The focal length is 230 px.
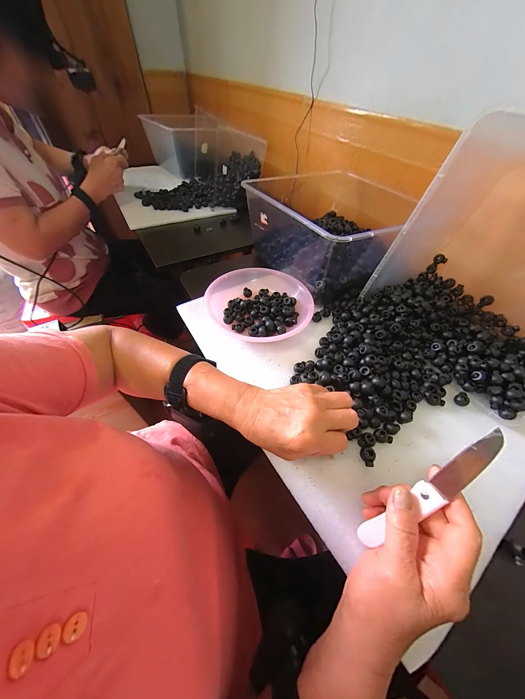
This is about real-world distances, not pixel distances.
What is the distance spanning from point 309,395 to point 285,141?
2.936ft

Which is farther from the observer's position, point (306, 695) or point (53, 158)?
point (53, 158)

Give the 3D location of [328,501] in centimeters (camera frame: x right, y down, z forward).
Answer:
(7.4, 17.2, 26.3)

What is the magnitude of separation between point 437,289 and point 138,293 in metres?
0.883

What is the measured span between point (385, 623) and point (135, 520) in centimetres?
20.5

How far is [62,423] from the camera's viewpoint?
20.2cm

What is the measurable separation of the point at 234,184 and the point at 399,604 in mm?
927

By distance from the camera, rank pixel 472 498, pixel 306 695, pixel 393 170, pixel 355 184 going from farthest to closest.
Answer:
pixel 355 184, pixel 393 170, pixel 472 498, pixel 306 695

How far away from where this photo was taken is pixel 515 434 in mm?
318

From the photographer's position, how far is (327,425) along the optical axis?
24.0cm

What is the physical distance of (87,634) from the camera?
0.143 metres

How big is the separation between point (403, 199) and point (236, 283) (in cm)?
43.7

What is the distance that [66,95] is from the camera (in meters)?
0.713

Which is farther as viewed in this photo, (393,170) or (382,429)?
(393,170)

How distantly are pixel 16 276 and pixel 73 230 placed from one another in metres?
0.238

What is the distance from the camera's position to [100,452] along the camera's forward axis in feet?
0.672

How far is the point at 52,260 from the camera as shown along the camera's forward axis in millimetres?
659

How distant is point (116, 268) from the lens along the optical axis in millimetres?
792

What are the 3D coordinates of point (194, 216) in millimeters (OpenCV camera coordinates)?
(-204, -403, 701)

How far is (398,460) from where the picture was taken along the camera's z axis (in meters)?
0.293

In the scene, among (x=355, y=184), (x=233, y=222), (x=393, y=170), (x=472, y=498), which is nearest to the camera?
(x=472, y=498)

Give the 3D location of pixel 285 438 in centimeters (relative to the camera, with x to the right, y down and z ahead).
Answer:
(2.3, 8.9, 23.1)
